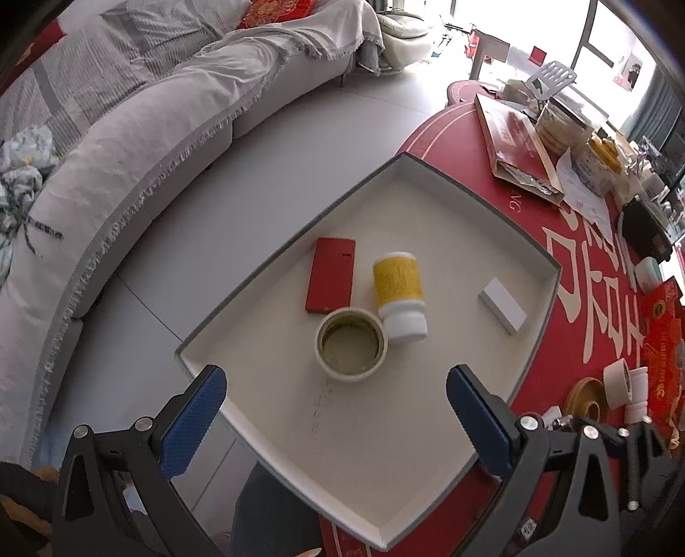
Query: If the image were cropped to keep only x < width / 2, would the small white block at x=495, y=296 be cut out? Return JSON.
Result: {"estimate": "yes"}
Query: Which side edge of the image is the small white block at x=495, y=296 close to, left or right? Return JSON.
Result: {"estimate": "right"}
